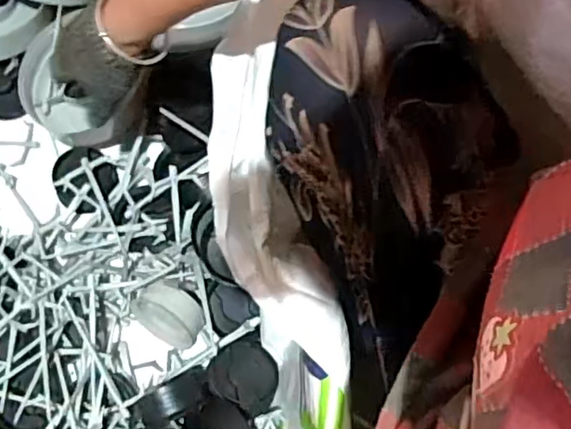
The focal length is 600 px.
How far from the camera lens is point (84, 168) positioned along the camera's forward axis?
65.4 centimetres

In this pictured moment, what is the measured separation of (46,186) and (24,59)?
0.485 ft

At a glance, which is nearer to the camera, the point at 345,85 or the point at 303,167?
the point at 345,85

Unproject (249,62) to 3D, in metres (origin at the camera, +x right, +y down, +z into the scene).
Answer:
(-0.033, -0.133, 0.538)

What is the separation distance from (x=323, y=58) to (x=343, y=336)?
216 millimetres

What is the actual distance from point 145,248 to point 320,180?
281 mm

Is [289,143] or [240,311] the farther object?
[240,311]

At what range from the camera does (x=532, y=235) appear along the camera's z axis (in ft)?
0.896

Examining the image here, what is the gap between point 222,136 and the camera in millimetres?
525

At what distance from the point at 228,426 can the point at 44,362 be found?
0.630 feet

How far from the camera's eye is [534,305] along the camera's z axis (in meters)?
0.246

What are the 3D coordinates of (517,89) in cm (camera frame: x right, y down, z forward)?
(15.0, -8.1, 42.5)

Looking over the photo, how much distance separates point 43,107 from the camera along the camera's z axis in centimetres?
67.8

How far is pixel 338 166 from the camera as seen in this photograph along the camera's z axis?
0.385 metres

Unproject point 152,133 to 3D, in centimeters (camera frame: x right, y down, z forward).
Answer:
(-15.7, -9.5, 69.5)

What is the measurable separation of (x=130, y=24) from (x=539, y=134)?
0.299 meters

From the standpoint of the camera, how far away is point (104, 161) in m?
0.669

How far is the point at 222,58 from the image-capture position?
53.7cm

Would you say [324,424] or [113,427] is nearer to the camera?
[324,424]

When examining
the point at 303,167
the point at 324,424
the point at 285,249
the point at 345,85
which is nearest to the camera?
the point at 345,85

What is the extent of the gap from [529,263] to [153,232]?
445mm

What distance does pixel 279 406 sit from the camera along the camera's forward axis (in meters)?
0.587

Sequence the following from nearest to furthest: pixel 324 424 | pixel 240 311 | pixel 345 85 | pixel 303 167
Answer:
pixel 345 85 < pixel 303 167 < pixel 324 424 < pixel 240 311
